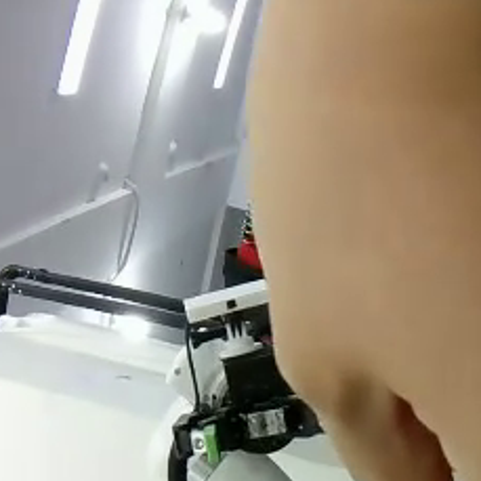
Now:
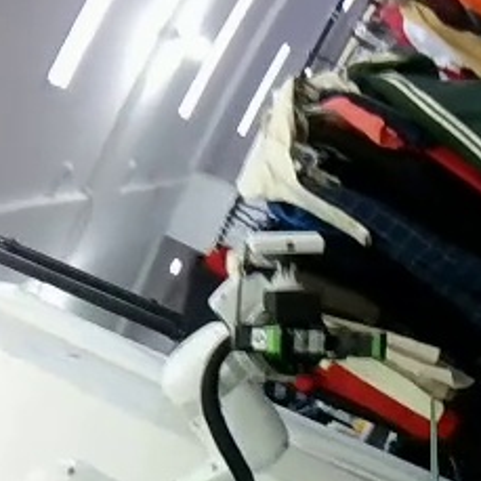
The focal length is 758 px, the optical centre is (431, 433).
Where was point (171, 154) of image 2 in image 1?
[213, 126]
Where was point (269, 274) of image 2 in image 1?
[224, 336]
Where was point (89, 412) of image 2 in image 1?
[145, 436]
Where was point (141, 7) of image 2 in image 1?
out of view
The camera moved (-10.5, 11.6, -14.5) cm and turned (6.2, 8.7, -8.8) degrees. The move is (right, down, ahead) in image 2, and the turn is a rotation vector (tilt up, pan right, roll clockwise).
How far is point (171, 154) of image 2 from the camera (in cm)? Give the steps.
In image 1: (213, 126)
Lens distortion: too large to triangulate
Estimated depth ≈ 517.5 cm
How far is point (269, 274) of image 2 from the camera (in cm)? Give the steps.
In image 1: (224, 336)
Lens distortion: too large to triangulate
Estimated depth ≈ 77.2 cm
